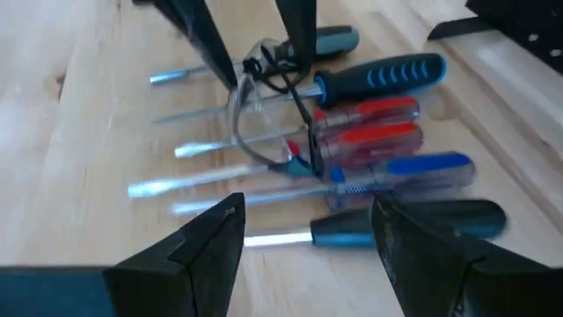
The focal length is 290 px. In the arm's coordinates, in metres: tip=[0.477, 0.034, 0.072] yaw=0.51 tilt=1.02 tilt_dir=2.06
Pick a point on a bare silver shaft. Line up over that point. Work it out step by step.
Bare silver shaft: pixel (310, 92)
Spot straight below the gripper: (292, 269)
Error right in the picture ≈ 0.017 m
Error up in the picture ≈ 0.136 m
Picture right, in the arm's axes = (cos(yaw), sin(yaw)) = (cos(0.51), sin(0.51)) = (0.873, 0.488)
Picture up, in the arm's axes = (-sin(yaw), cos(yaw)) = (-0.488, 0.873)
Move = error right × picture right + error up × picture up = 0.017 × (0.873, 0.488) + 0.136 × (-0.488, 0.873) = (-0.052, 0.127) m
New position = tip + move = (0.477, 0.034) + (-0.052, 0.127) = (0.425, 0.161) m
Length of the move = √((-0.052)² + 0.127²) = 0.137 m
Lined up already (within 0.02 m)? 0.137 ≥ 0.02, so no
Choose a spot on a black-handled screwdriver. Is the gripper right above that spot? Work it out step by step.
Black-handled screwdriver: pixel (476, 217)
Spot straight below the gripper: (292, 269)
Error right in the picture ≈ 0.108 m
Error up in the picture ≈ 0.022 m
Picture right, in the arm's axes = (cos(yaw), sin(yaw)) = (cos(0.51), sin(0.51)) = (0.873, 0.488)
Picture up, in the arm's axes = (-sin(yaw), cos(yaw)) = (-0.488, 0.873)
Move = error right × picture right + error up × picture up = 0.108 × (0.873, 0.488) + 0.022 × (-0.488, 0.873) = (0.084, 0.072) m
New position = tip + move = (0.477, 0.034) + (0.084, 0.072) = (0.561, 0.106) m
Length of the move = √(0.084² + 0.072²) = 0.111 m
Lined up (within 0.02 m)? 0.111 ≥ 0.02, so no
